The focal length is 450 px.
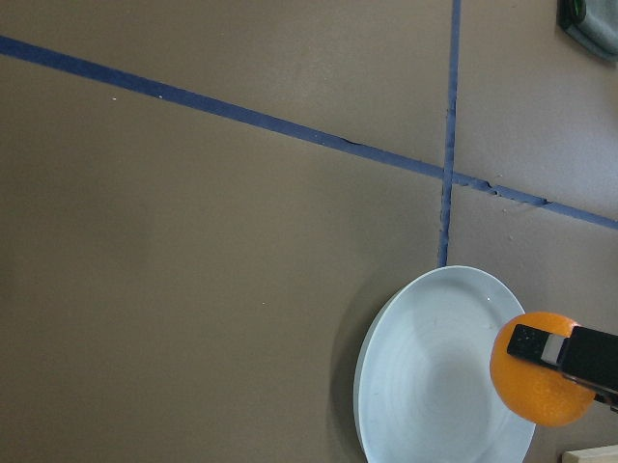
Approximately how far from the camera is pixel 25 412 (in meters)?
0.229

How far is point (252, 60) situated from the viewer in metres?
0.302

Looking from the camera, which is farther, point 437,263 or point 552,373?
point 437,263

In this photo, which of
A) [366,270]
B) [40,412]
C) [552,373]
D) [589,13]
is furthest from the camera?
[589,13]

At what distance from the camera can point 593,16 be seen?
46.3 cm

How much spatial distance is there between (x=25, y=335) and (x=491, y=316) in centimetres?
34.2

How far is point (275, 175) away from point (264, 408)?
0.504 ft

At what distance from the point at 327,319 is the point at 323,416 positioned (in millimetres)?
66

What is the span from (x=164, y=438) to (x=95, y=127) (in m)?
0.183

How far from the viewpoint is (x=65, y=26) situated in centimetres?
25.0

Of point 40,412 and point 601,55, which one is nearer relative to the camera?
point 40,412

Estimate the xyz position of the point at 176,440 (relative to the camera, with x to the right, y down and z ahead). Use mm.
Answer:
(-78, 121, 263)

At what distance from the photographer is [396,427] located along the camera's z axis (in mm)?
333

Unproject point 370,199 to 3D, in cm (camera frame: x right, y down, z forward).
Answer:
(4.6, -2.7, 34.1)

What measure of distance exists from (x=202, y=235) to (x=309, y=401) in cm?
13.4

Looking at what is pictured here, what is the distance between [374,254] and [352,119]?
10.3 cm

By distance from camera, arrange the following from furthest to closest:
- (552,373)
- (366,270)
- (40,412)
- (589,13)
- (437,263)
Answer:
1. (589,13)
2. (437,263)
3. (366,270)
4. (552,373)
5. (40,412)

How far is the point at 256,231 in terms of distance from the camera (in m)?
0.296

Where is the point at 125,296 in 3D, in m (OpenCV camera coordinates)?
(-0.105, 0.036, 0.255)

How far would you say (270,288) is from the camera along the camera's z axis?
0.977ft

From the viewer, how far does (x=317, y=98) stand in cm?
32.4

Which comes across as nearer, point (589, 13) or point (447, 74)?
point (447, 74)

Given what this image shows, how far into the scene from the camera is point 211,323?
27.8cm
